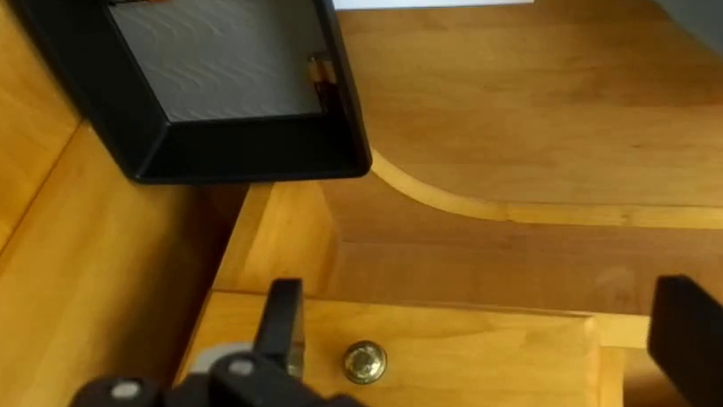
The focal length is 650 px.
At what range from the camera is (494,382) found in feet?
0.97

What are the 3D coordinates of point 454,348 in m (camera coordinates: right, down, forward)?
(0.045, 0.069, 0.310)

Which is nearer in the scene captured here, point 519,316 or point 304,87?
point 519,316

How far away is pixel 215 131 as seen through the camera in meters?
0.45

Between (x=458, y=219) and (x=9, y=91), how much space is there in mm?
312

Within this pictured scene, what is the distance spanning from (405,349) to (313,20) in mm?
192

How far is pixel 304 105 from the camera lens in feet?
1.40

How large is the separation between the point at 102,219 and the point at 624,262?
37.3 cm

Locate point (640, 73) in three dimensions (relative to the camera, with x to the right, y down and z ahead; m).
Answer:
(0.162, -0.076, 0.380)

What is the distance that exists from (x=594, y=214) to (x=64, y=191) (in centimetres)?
36.2

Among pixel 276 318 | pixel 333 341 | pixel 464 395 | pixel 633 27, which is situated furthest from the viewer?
pixel 633 27

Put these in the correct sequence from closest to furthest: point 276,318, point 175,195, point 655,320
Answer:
point 276,318 → point 655,320 → point 175,195

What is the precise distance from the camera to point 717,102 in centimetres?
38.5

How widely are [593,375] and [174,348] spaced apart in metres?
0.32

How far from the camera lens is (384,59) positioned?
0.41 meters

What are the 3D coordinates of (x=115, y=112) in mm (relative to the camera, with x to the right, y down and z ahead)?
(-157, -58, 418)

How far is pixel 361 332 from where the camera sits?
324mm

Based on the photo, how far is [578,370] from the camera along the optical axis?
0.959ft

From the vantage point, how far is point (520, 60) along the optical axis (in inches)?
15.33

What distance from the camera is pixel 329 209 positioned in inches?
20.65

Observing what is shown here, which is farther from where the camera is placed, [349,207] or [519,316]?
[349,207]

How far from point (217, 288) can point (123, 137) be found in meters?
0.12

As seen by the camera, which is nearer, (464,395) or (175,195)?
(464,395)
